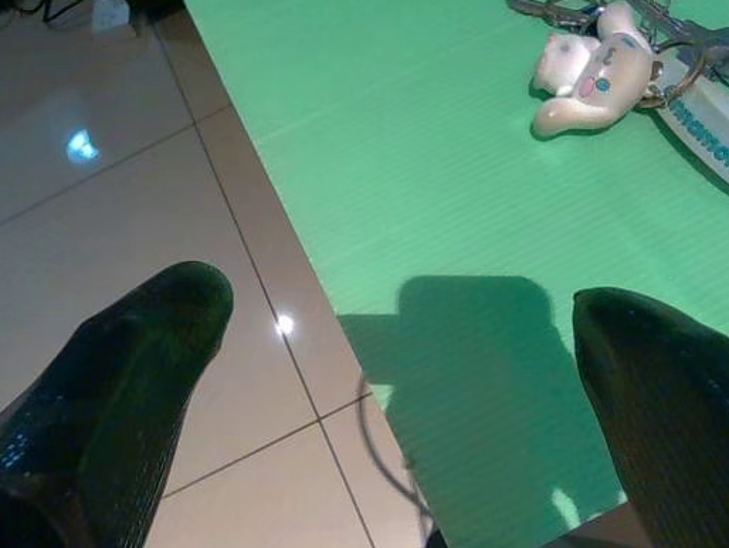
the point at <183, 232> depth estimate: 82.8 centimetres
larger camera distance the point at <193, 503> or the point at <490, 243>: The point at <193, 503>
the point at <153, 181> distance from lens: 86.0 centimetres
